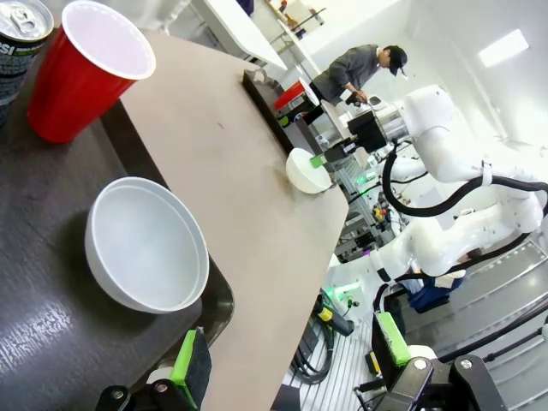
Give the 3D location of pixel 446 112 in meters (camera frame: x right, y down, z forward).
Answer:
(0.367, -0.208, 0.568)

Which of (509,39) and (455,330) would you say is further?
(455,330)

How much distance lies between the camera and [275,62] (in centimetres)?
136.1

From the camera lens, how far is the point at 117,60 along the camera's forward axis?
8.87 inches

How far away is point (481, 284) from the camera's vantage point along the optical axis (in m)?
3.710

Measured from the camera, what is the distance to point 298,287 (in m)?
0.497

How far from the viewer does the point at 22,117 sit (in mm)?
206

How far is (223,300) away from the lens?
0.310 metres

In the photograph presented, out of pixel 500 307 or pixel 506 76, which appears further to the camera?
pixel 500 307

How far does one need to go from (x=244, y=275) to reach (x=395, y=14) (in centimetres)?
438.6

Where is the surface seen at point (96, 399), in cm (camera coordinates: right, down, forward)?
(-12.5, 13.3, 16.4)

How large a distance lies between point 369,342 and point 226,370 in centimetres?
91.8

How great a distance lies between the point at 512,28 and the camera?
238.3 centimetres

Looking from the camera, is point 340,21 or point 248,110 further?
point 340,21

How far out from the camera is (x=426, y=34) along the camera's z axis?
3386 mm

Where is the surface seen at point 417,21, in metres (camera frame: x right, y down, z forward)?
(1.958, -2.566, 3.362)

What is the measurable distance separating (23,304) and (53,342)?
3.3 centimetres

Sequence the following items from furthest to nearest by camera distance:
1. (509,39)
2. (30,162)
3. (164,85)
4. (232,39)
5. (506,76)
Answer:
(506,76), (509,39), (232,39), (164,85), (30,162)

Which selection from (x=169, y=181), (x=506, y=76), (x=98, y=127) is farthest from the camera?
(x=506, y=76)

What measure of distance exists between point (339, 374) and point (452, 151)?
2.056 feet

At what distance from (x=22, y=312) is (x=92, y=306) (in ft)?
0.193

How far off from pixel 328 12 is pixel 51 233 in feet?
14.134

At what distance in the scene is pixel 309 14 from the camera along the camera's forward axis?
351.2 centimetres
